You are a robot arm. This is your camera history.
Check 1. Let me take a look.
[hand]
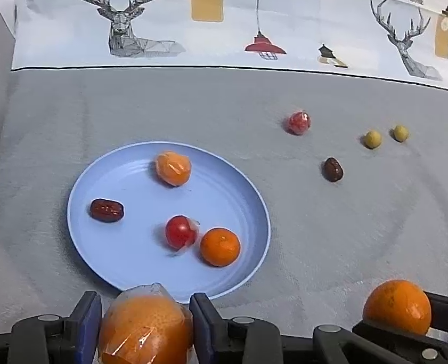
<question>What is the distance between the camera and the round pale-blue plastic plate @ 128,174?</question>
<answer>Roughly 41.3cm from the viewpoint.</answer>
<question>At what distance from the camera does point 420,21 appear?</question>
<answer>Point 420,21 sits about 79.1cm away.</answer>
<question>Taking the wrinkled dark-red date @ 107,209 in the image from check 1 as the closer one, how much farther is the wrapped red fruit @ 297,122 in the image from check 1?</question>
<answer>About 16.7cm.</answer>
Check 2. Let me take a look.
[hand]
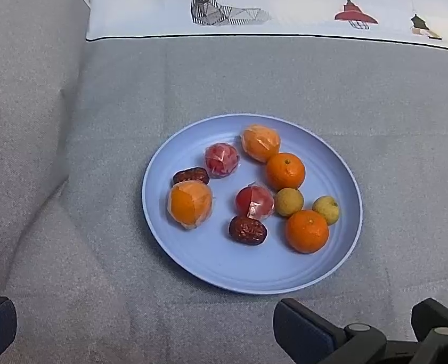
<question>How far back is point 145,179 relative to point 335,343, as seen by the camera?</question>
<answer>About 23.9cm further away.</answer>
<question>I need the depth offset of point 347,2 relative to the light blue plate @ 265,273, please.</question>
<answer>I'd say 29.1cm.</answer>
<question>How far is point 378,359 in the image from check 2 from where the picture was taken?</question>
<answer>8.6cm.</answer>
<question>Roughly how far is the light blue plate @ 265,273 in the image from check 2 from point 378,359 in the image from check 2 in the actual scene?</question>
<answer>Just about 23.2cm.</answer>
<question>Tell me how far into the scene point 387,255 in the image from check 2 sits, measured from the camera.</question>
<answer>It's about 33.4cm away.</answer>
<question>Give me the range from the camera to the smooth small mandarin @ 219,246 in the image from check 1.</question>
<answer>35.5cm from the camera.</answer>
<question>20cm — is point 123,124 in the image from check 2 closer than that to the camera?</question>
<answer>No</answer>
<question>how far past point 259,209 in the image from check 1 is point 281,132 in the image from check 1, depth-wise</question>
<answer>Looks like 13.1cm.</answer>
